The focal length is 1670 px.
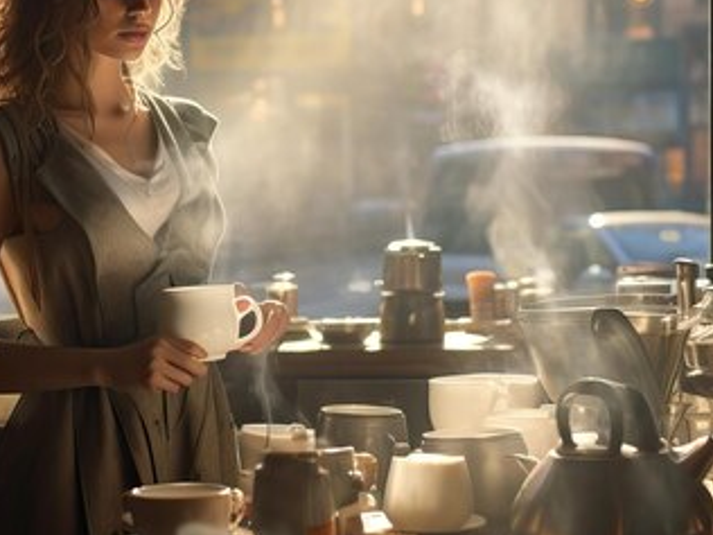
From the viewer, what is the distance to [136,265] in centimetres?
246

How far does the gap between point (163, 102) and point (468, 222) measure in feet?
7.51

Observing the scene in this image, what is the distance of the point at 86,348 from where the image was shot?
2379mm

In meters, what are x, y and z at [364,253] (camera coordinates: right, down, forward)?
(0.02, -0.04, 4.85)

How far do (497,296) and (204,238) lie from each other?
1961 mm

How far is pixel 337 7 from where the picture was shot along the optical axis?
5063mm

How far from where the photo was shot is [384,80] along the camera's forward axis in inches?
198

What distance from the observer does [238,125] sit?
487cm

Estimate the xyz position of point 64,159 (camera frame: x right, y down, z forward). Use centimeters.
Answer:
(-43, -16, 243)

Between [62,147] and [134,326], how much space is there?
11.2 inches

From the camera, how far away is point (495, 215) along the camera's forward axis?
4861 mm

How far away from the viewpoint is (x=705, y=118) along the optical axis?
172 inches

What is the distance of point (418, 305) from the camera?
418cm

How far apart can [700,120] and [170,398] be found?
231 cm

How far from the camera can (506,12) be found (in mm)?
4766

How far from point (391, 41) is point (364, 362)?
50.4 inches

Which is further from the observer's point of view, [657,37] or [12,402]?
[657,37]

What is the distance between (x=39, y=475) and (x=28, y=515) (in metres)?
0.06

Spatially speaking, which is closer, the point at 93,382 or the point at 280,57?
the point at 93,382

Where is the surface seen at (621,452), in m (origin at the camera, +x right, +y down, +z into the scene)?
(0.29, 0.20, 1.87)
